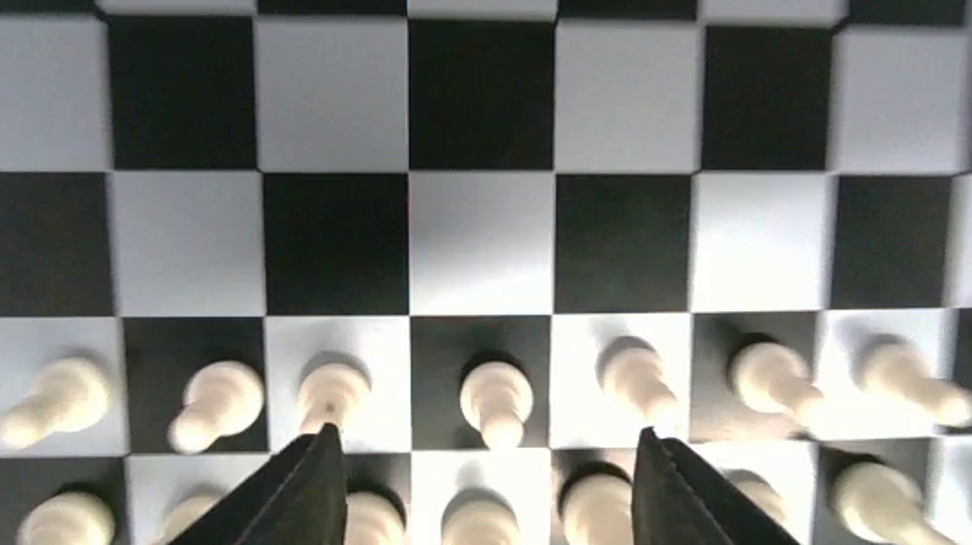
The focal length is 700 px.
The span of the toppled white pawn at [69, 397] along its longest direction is 2.1 centimetres.
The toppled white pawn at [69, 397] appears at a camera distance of 14.1 centimetres.
